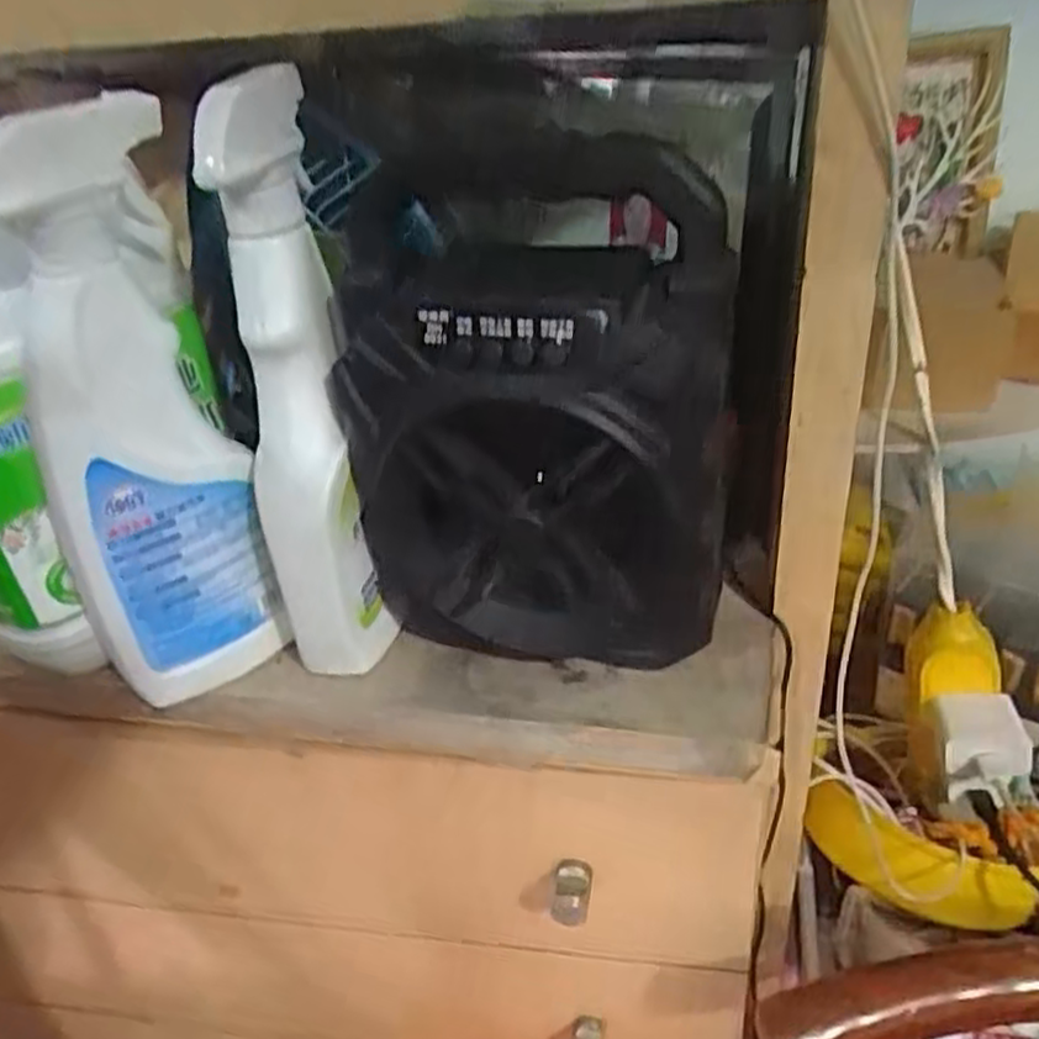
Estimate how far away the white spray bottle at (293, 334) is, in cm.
39.1
